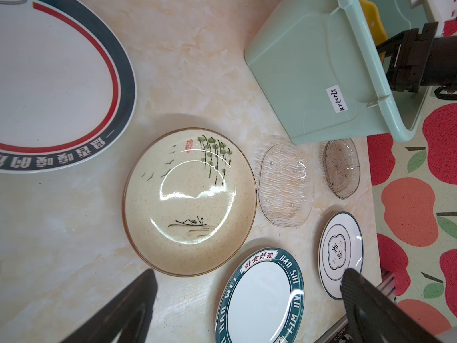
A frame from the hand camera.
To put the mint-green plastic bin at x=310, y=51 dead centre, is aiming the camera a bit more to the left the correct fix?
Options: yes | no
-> no
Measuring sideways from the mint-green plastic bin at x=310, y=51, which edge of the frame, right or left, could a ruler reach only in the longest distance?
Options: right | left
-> left
